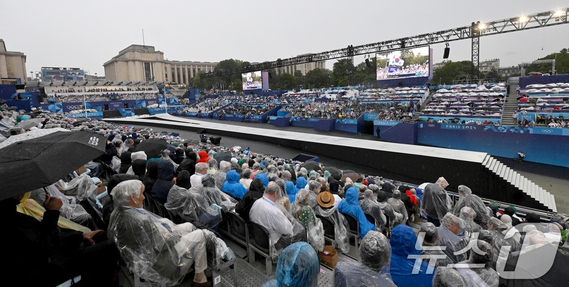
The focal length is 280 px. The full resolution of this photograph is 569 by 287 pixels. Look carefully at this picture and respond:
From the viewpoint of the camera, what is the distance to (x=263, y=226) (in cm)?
320

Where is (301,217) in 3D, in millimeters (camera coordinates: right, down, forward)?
(219, 942, 3506)

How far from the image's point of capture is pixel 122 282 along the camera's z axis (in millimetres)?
2896

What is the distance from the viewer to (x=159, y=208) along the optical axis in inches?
153

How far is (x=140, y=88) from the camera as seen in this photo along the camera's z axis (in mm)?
56844

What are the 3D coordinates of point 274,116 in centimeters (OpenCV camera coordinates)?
(-105, -287, 2912)

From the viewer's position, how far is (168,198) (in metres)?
3.43

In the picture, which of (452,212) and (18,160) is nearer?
(18,160)

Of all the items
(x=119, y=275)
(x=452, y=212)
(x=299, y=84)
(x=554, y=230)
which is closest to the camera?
(x=119, y=275)

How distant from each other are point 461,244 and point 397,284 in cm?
102

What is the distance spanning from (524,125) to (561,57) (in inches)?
1413

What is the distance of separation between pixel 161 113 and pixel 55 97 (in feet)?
54.3

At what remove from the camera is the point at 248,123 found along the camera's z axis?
2956 cm

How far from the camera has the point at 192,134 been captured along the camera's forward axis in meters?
19.7

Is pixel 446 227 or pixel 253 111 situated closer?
pixel 446 227

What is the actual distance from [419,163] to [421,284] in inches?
305

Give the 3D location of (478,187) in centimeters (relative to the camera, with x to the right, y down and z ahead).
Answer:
(583, 133, 831)

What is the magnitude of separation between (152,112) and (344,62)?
36363mm

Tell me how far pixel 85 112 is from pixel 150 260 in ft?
125

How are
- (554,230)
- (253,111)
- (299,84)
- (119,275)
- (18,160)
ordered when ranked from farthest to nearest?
(299,84), (253,111), (554,230), (119,275), (18,160)

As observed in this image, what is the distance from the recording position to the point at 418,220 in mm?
5488

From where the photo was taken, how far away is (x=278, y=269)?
1860mm

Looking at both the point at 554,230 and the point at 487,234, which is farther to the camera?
the point at 554,230
